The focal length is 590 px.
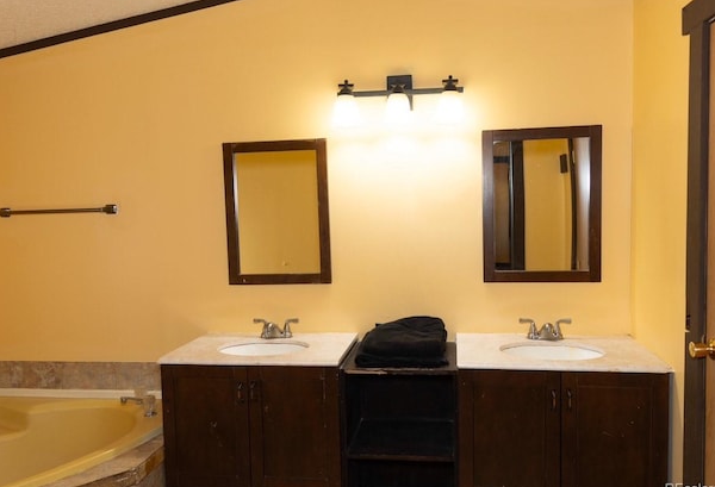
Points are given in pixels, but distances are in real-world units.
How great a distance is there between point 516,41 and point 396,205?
0.88 m

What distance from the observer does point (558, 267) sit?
256cm

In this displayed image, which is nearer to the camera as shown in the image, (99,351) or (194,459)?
(194,459)

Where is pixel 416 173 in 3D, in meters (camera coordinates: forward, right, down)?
(2.64, 0.26, -0.32)

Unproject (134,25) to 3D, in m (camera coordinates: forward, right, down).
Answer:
(2.77, -1.05, -1.03)

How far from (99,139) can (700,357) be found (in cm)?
265

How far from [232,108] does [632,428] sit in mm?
2117

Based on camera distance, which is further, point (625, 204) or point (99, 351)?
point (99, 351)

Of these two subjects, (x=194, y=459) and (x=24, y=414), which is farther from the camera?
(x=24, y=414)

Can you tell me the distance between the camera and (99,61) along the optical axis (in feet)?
9.22

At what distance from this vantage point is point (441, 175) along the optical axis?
262cm

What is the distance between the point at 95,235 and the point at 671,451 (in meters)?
2.66

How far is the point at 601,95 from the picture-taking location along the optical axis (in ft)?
8.18

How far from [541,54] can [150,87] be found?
70.6 inches

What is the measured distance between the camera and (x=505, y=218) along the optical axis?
8.48 feet

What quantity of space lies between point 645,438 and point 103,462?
6.69 ft

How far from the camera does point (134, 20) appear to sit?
2761 mm

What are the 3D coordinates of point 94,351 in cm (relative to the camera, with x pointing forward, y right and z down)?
(296, -132, 54)

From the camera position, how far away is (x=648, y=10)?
2264 mm

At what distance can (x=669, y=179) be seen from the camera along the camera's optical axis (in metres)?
2.07

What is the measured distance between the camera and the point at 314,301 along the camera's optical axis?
275 cm
